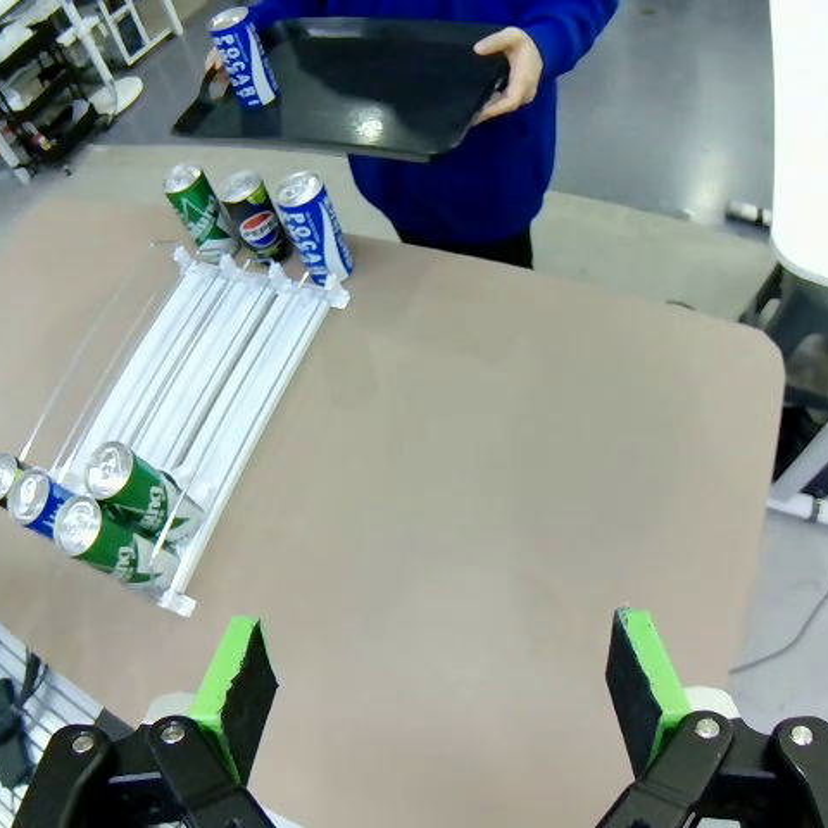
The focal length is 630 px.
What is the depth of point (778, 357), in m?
0.590
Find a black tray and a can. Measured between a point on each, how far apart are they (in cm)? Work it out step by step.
Black tray: at (370, 87), depth ≈ 60.3 cm
Can: at (307, 214), depth ≈ 59.5 cm
Offset in the image plane ≈ 16.3 cm
Depth offset = 60.3 − 59.5 = 0.8 cm
Straight-line distance = √(offset in the image plane² + depth offset²) = √(16.3² + 0.8²) = 16.3 cm
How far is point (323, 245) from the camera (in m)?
0.635
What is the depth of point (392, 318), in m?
0.661
